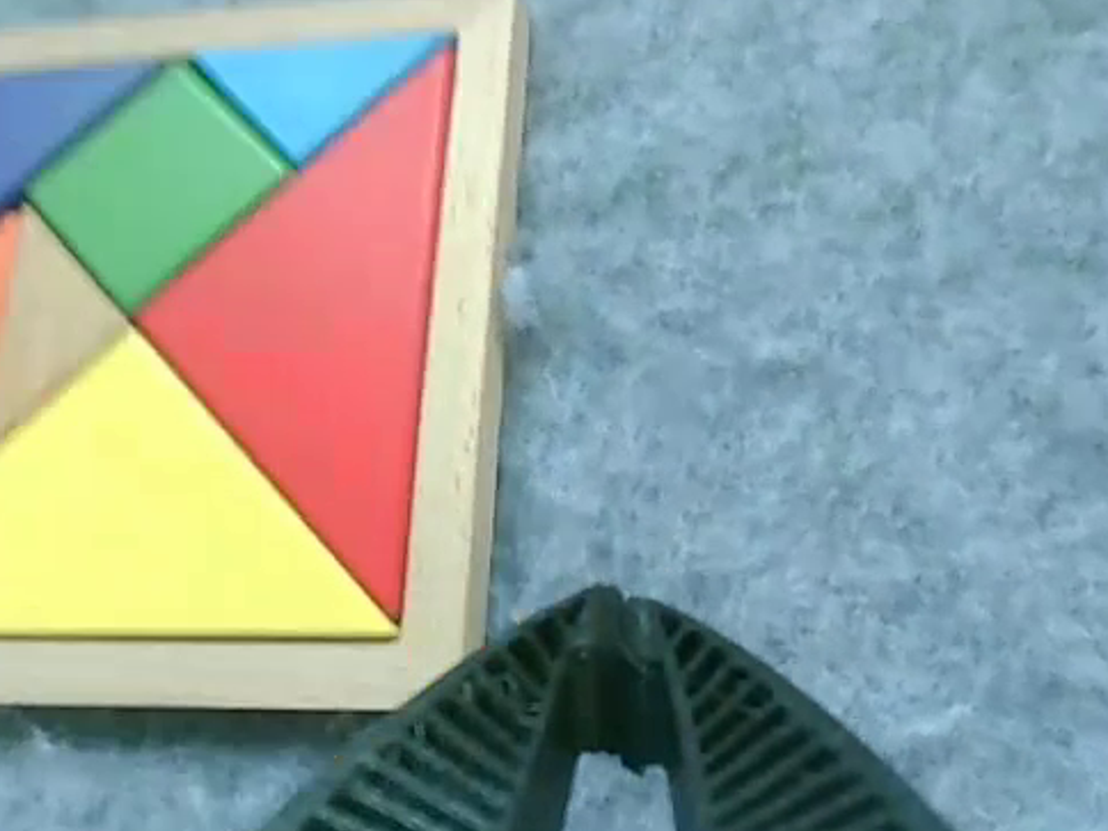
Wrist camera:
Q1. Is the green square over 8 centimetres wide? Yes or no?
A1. no

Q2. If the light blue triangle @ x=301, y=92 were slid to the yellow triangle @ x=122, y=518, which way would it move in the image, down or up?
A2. down

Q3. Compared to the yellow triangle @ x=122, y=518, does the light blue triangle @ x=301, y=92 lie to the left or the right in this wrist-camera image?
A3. right

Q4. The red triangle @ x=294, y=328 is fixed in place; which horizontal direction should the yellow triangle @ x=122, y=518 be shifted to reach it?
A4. right

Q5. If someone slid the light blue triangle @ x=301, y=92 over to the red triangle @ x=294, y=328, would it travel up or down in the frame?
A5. down

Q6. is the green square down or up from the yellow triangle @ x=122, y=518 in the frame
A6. up

